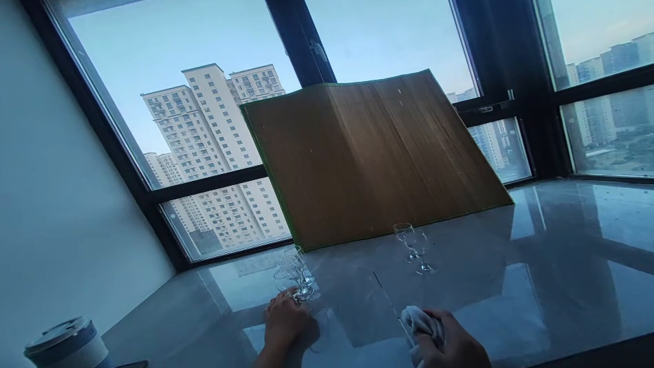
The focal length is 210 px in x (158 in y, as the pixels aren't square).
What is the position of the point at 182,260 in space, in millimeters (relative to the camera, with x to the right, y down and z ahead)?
(-673, 473, 1002)

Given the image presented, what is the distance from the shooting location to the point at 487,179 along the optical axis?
858mm

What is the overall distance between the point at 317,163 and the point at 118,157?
0.83 metres

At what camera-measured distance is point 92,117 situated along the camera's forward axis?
813 millimetres

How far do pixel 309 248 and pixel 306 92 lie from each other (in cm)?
81.3

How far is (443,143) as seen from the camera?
2.864ft

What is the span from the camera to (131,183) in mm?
898

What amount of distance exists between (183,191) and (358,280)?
0.88 m

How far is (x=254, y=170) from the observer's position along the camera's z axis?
0.94 metres

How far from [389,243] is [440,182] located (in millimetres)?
377

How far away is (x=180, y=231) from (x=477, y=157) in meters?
1.41

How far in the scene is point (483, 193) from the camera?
839 millimetres

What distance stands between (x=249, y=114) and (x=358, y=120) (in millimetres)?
449

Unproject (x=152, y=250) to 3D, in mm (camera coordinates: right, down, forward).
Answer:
(-765, 387, 938)

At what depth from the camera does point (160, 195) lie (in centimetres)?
93.9

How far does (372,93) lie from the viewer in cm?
87.7

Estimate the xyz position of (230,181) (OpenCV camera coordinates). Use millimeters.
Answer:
(-441, -18, 967)

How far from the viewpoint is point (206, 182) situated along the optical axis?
3.138 feet
